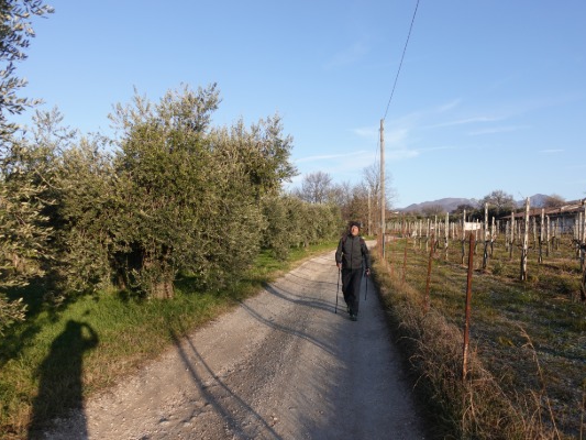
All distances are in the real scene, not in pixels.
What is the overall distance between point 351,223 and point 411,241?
42797mm

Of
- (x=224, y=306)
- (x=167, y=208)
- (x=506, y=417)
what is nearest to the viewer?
(x=506, y=417)

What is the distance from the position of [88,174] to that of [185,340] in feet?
12.5

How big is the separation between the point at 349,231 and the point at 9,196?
701cm

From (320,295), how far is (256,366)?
23.6 feet

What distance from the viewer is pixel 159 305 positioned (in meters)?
10.2

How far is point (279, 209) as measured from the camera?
23.1 meters

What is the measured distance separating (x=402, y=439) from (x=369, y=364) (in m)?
2.32

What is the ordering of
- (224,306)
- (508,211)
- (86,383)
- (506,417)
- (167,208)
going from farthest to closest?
(508,211), (224,306), (167,208), (86,383), (506,417)

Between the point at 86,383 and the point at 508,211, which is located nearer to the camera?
the point at 86,383

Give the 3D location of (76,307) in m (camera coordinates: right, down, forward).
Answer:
(-5.17, 2.09, 9.92)

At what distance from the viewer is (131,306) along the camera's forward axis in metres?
10.0

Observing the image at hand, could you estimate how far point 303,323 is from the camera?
9.27 metres

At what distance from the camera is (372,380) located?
19.3 ft

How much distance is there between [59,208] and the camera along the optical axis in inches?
318

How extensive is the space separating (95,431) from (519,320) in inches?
333

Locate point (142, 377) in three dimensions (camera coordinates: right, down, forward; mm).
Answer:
(-2158, 2261, 5942)

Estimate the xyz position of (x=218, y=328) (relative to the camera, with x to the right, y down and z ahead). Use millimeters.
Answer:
(-1600, 2317, 8859)

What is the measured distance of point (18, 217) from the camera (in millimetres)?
5114

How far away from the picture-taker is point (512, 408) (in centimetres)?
385

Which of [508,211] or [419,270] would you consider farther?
[508,211]

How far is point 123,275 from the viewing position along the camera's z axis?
39.3 feet

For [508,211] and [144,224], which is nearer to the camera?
[144,224]
